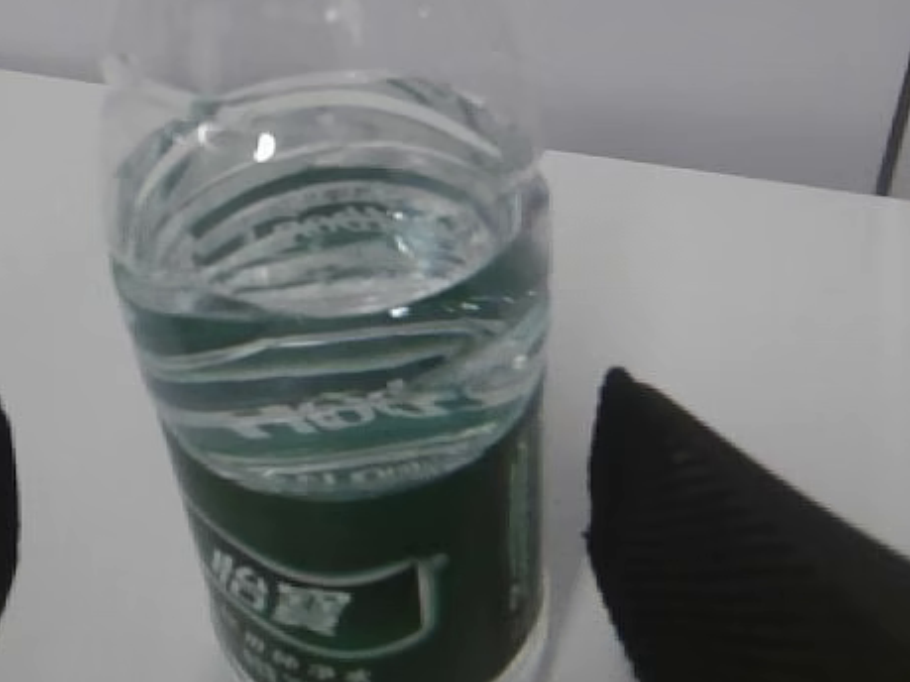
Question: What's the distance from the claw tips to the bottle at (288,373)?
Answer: About 1 centimetre.

